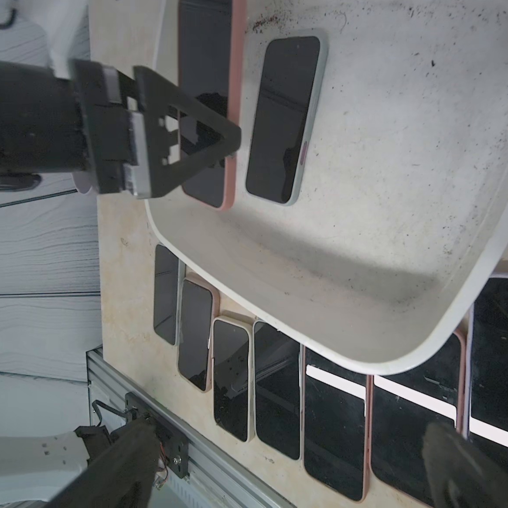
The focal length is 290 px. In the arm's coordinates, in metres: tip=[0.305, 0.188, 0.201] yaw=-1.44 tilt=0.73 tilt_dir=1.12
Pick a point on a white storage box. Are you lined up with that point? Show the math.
White storage box: pixel (400, 360)
Where the gripper would land if it went straight down: (425, 312)
Error right in the image ~ 0.000 m
Error up in the image ~ -0.016 m
Image right, in the arm's axes = (cos(yaw), sin(yaw)) = (cos(-1.44), sin(-1.44)) = (0.130, -0.991)
Image up, in the arm's axes = (-sin(yaw), cos(yaw)) = (0.991, 0.130)
Move = error right * image right + error up * image up = 0.000 * (0.130, -0.991) + (-0.016) * (0.991, 0.130) = (-0.016, -0.002) m
New position = tip + move = (0.305, 0.188) + (-0.016, -0.002) = (0.289, 0.186) m
Length of the move = sqrt((-0.016)**2 + (-0.002)**2) = 0.016 m
Lined up (within 0.02 m)? 0.016 < 0.02, so yes
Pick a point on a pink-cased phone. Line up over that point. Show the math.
Pink-cased phone: pixel (205, 52)
Where the gripper would land if it went straight down: (425, 312)
Error right in the image ~ -0.136 m
Error up in the image ~ 0.182 m
Image right, in the arm's axes = (cos(yaw), sin(yaw)) = (cos(-1.44), sin(-1.44)) = (0.130, -0.991)
Image up, in the arm's axes = (-sin(yaw), cos(yaw)) = (0.991, 0.130)
Move = error right * image right + error up * image up = -0.136 * (0.130, -0.991) + 0.182 * (0.991, 0.130) = (0.163, 0.158) m
New position = tip + move = (0.305, 0.188) + (0.163, 0.158) = (0.468, 0.346) m
Length of the move = sqrt(0.163**2 + 0.158**2) = 0.227 m
Lined up already (within 0.02 m)? 0.227 >= 0.02, so no
